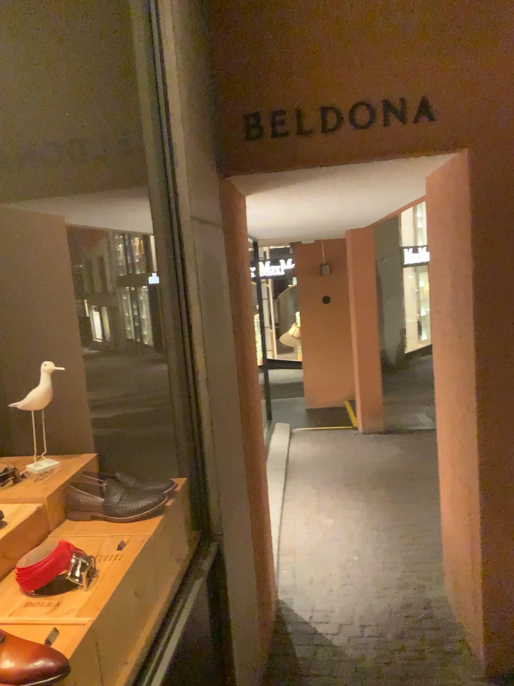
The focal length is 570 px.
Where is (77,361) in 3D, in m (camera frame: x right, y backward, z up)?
(-0.56, -1.79, -0.08)

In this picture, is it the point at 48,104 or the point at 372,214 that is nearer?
the point at 48,104

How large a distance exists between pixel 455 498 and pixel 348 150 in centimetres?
154

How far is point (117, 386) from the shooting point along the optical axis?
178 centimetres

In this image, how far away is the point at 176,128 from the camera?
5.44 feet

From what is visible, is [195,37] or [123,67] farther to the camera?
[195,37]

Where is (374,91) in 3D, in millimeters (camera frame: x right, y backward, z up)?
(438, -2100, 899)

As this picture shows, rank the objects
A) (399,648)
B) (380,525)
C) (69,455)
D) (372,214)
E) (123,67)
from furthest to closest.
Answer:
(372,214) > (380,525) > (399,648) > (69,455) > (123,67)

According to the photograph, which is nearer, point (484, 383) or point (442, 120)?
point (442, 120)

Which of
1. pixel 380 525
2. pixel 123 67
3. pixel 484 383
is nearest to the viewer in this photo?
pixel 123 67

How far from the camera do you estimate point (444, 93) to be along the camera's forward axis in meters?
2.08

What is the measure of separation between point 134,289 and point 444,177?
1344mm

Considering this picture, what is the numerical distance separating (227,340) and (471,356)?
1.01 meters

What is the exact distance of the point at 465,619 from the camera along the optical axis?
95.7 inches

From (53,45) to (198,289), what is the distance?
821mm

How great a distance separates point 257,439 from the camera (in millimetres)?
2688

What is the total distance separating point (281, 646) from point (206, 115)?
2292 mm

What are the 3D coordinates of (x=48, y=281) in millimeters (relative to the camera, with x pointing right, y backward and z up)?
(-642, -1763, 167)

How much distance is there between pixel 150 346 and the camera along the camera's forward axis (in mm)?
1753

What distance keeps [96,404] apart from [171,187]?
71cm

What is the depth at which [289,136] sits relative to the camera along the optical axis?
214cm

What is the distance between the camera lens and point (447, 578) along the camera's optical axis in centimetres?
267

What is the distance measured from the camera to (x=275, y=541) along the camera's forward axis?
12.5ft
